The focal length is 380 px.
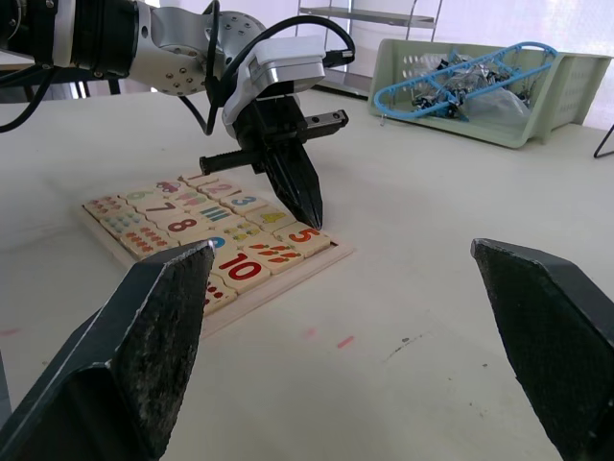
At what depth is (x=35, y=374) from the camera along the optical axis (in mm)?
171

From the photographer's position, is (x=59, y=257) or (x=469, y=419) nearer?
(x=469, y=419)

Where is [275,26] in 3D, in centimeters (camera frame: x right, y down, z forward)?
(-2.1, -14.4, 26.7)

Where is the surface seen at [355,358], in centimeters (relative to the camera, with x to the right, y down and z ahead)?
(2.4, 6.4, 18.3)

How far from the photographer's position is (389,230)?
0.952 feet

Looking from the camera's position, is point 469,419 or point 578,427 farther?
point 469,419

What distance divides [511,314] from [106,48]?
312 mm

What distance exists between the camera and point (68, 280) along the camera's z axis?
9.09 inches

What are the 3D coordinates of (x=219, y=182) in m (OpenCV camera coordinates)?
(-0.080, -0.041, 0.348)

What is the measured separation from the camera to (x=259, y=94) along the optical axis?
0.271 meters

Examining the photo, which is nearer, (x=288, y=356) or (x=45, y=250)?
(x=288, y=356)

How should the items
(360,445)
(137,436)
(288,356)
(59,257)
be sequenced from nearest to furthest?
(137,436)
(360,445)
(288,356)
(59,257)

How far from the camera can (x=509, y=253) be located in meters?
0.081

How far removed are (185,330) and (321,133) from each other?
0.821 feet

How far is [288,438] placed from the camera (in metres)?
0.147

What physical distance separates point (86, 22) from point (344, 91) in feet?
1.858

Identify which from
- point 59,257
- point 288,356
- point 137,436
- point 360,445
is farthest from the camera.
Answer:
point 59,257

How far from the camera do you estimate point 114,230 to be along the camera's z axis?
27.4 centimetres

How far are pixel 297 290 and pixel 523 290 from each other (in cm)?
16.1

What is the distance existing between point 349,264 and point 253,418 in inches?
4.84

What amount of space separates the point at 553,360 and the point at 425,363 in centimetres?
12.0

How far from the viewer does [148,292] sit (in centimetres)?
6.7

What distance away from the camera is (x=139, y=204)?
1.020 ft
